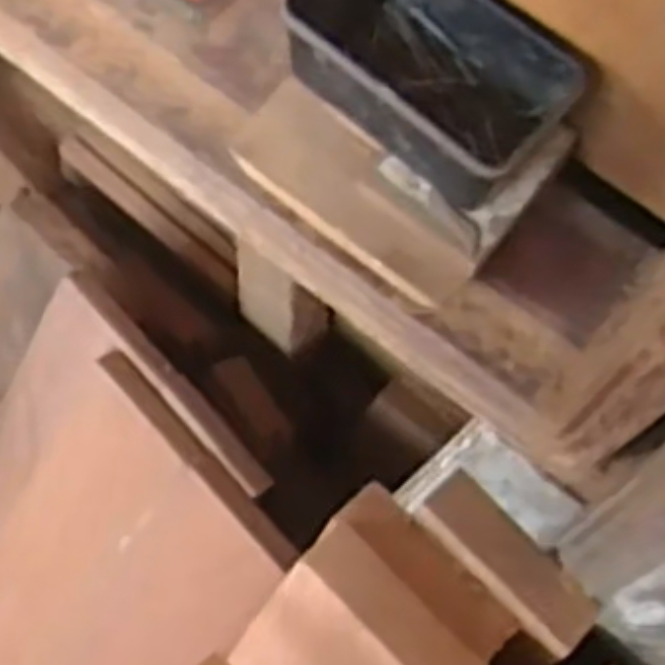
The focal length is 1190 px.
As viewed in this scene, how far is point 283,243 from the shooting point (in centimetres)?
67.3

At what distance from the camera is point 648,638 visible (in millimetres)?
640

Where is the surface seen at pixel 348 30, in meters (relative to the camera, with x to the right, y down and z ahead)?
(0.008, -0.160, 0.627)

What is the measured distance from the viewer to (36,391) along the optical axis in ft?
3.217

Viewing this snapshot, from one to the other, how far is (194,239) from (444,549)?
47.5cm

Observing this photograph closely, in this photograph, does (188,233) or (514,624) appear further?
(188,233)

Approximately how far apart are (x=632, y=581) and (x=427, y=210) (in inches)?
8.23

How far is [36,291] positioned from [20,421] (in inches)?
4.45

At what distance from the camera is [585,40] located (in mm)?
581

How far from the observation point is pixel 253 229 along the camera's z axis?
26.70 inches

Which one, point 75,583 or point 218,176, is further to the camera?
point 75,583

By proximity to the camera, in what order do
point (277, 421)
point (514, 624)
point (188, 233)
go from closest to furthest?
point (514, 624), point (277, 421), point (188, 233)

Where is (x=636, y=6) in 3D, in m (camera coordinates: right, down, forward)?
(0.138, -0.148, 0.548)

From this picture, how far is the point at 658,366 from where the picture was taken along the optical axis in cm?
49.4

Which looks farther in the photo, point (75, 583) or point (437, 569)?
point (75, 583)

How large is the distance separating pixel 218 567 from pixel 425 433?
8.74 inches

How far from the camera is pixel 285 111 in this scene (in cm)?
64.6

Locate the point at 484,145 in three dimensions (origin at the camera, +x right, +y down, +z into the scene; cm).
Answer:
(7.8, -9.6, 61.6)

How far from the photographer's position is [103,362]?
0.891 m

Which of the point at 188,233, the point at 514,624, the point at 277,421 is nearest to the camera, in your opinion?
the point at 514,624

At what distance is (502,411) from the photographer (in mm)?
637

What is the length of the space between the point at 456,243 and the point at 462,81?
0.084 meters

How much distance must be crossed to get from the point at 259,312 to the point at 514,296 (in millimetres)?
302
